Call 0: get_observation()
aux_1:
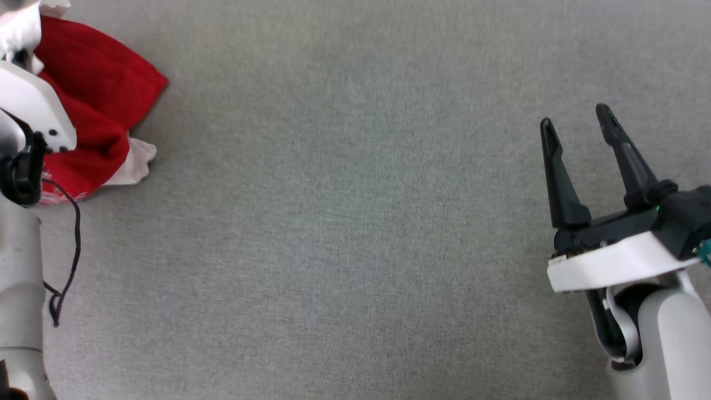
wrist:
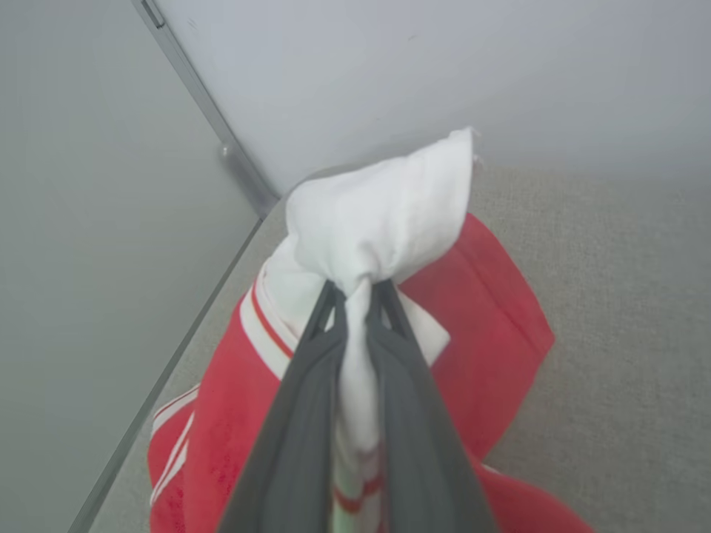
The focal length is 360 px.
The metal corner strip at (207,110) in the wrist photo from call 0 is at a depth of fifty-seven centimetres.
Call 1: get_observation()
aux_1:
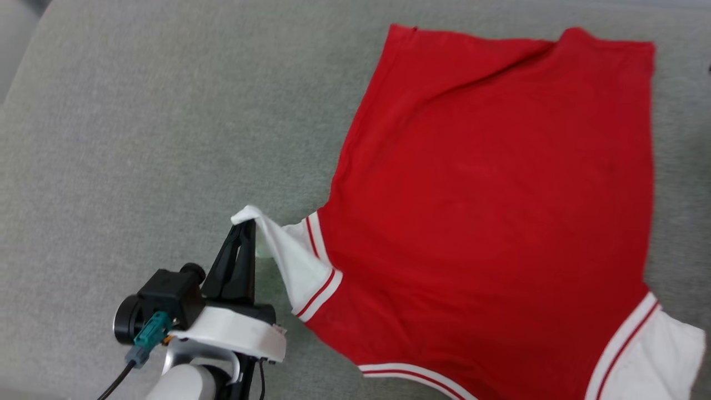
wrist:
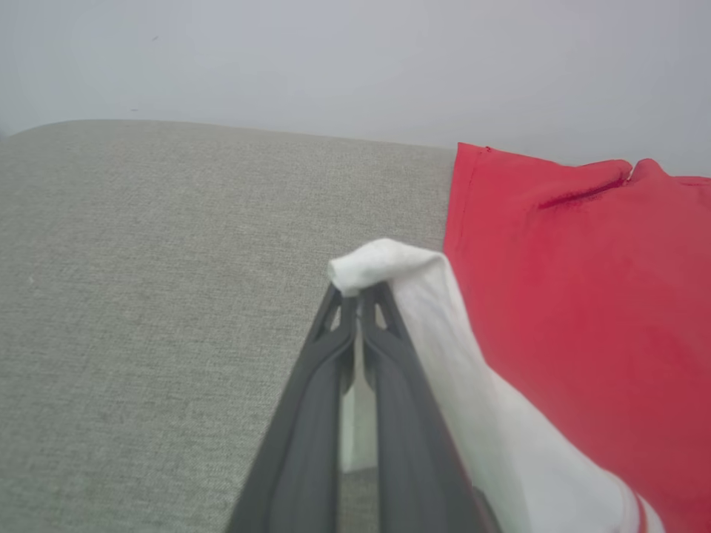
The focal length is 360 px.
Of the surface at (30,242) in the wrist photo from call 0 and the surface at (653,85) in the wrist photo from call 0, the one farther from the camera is the surface at (30,242) in the wrist photo from call 0.
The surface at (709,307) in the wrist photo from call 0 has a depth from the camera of twenty-two centimetres.
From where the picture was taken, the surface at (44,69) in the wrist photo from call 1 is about fifty-four centimetres away.
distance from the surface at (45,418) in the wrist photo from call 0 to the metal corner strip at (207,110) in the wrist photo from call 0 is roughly forty-seven centimetres
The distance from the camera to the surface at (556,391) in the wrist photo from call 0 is twenty-one centimetres.
